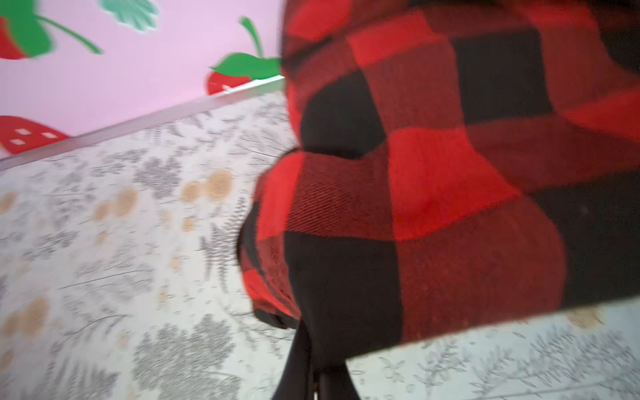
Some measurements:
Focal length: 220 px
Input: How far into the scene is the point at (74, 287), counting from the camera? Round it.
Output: 11 in
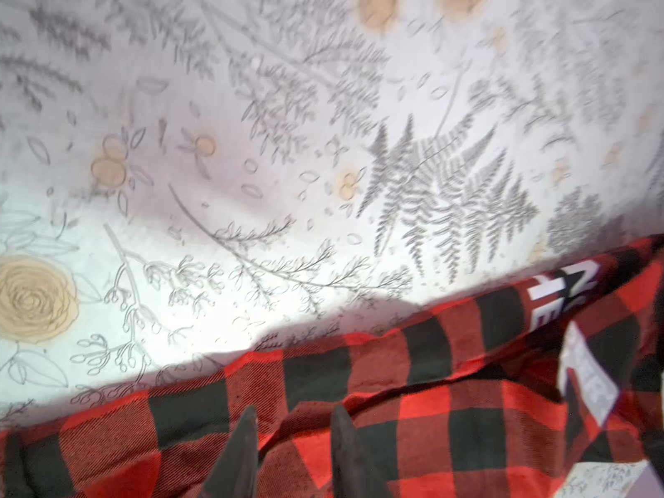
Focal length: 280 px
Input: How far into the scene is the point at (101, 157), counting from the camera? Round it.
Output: 4 in
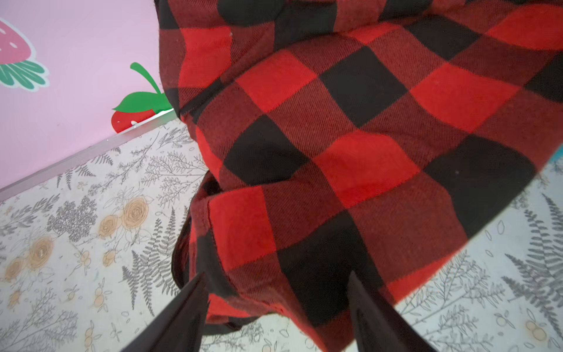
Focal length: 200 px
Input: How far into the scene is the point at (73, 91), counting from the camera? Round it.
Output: 10 in
